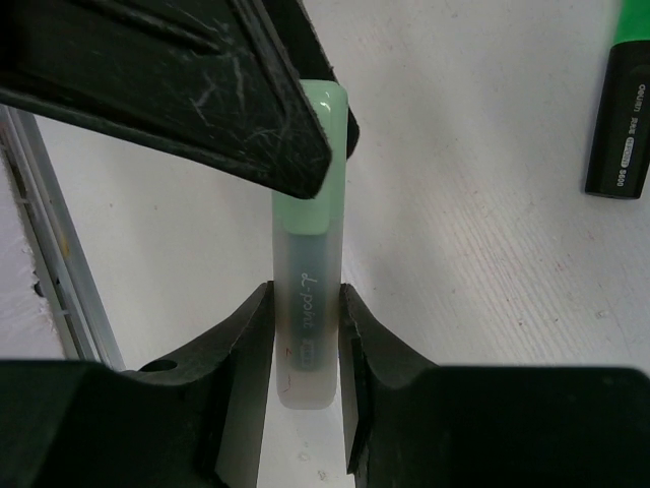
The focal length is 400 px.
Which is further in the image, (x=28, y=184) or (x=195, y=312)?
(x=28, y=184)

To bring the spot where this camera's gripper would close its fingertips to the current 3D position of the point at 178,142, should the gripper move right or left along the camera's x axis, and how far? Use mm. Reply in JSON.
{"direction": "left", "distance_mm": 25}

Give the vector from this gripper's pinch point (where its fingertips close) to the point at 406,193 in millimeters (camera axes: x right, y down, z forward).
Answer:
(53, -49, 79)

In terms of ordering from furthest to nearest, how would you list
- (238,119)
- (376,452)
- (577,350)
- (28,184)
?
(28,184) > (577,350) > (238,119) > (376,452)

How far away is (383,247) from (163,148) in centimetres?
16.3

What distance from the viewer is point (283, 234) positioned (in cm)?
12.6

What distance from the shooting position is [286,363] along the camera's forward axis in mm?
144

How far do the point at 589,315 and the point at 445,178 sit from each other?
10.3 centimetres

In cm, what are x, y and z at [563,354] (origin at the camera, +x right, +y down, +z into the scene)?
(12.4, 5.5, 20.6)

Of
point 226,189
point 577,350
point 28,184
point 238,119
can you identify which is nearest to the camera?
point 238,119

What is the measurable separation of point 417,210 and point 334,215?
0.12 meters

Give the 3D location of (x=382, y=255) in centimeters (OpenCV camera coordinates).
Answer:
(3.3, 0.3, 23.2)

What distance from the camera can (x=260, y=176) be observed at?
0.288ft

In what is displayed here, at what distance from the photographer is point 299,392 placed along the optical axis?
14.8 cm

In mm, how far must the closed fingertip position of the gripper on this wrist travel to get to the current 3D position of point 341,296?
20

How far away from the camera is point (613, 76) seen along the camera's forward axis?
7.59 inches

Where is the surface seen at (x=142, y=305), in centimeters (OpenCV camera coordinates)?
(-12.7, 3.8, 27.4)

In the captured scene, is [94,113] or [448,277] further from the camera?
[448,277]

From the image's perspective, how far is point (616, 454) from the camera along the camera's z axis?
30mm

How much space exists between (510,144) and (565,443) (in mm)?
215

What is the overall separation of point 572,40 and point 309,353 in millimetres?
212

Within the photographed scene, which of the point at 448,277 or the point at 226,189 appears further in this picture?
the point at 226,189

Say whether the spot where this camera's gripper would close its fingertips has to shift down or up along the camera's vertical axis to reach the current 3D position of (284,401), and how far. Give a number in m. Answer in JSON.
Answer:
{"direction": "down", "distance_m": 0.040}

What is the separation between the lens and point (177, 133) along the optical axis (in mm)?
84

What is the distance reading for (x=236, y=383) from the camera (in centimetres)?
7.6

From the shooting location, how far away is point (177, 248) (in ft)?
0.88

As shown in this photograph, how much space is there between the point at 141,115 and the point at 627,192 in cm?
21.4
